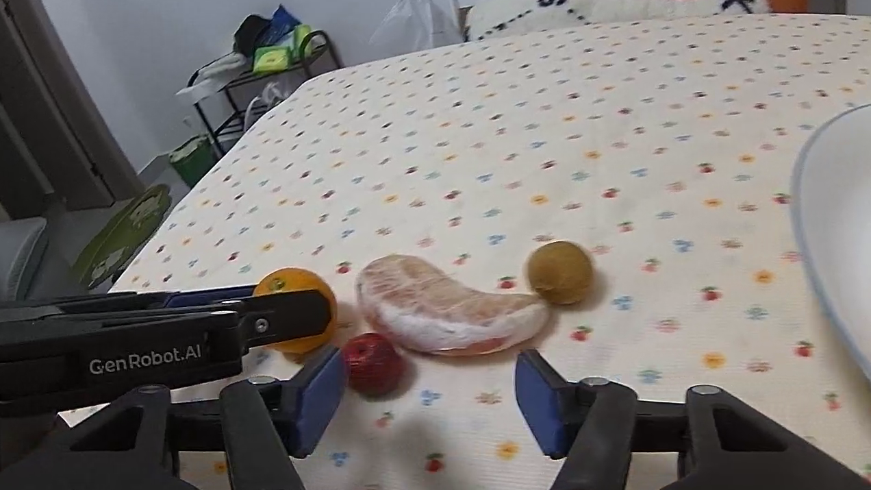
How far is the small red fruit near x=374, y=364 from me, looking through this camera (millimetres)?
Approximately 188 mm.
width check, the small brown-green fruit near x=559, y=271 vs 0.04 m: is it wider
no
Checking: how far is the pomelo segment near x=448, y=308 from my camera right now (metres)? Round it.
Around 0.20 m.
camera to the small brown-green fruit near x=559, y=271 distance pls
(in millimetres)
Around 192 mm.
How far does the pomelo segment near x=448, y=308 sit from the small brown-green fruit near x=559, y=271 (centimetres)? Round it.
Around 4 cm, point to point.
